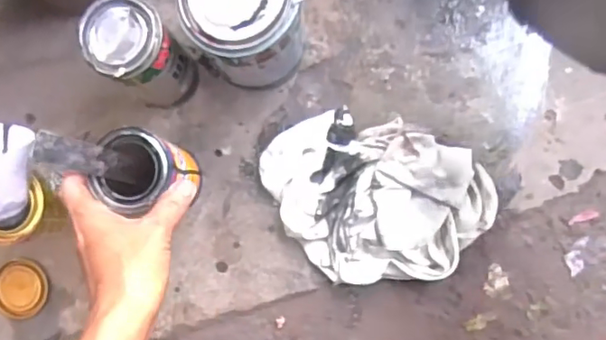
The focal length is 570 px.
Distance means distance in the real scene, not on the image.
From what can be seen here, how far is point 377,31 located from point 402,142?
0.131 metres

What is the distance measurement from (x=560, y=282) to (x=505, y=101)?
0.623ft

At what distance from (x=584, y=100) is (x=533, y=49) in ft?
0.232

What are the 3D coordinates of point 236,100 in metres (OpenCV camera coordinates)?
(-0.072, -0.073, 0.606)

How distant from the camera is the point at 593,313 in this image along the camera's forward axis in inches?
22.79

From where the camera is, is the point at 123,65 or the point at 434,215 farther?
the point at 434,215

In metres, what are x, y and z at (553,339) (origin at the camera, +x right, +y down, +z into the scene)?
(0.251, 0.172, 0.584)

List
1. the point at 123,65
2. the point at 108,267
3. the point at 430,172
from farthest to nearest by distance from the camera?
the point at 430,172
the point at 123,65
the point at 108,267

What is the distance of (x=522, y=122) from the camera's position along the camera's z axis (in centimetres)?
59.2

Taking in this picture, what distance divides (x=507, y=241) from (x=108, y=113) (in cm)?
43.8

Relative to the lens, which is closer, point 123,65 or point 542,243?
point 123,65

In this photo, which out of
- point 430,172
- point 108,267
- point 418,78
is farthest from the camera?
point 418,78

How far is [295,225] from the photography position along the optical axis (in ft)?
1.874

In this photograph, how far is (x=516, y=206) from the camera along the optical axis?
585 millimetres

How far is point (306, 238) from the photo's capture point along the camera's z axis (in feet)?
1.873

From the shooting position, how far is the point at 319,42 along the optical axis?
609 mm

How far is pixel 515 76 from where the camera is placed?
1.954 feet

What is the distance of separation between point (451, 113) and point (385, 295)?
0.653ft

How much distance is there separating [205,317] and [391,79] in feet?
1.038

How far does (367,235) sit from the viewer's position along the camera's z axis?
1.844 ft

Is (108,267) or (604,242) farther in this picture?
(604,242)

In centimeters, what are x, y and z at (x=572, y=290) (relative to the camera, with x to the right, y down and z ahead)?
(26.7, 12.2, 58.2)

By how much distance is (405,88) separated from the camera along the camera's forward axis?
60.2 centimetres
